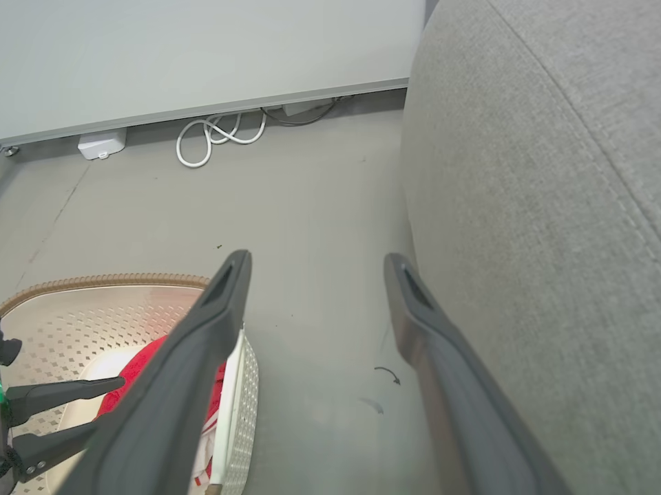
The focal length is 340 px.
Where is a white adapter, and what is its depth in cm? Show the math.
Position in the image: (101, 145)
Opposite edges: (78, 148), (125, 141)
Size in the image = sqrt((125 - 78)^2 + (148 - 141)^2) = 48 px
True size: about 10.0 cm
Depth = focal length * true size / size in the image = 340 * 10.0 / 48 = 70.8 cm
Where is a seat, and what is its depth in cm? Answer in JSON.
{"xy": [570, 172], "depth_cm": 14.0}
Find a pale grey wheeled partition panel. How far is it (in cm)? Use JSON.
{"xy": [158, 55], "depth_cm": 58.5}
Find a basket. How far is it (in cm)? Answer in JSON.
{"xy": [103, 281], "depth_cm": 34.6}
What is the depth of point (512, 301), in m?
0.156
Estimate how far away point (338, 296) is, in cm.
47.9
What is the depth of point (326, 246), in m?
0.532
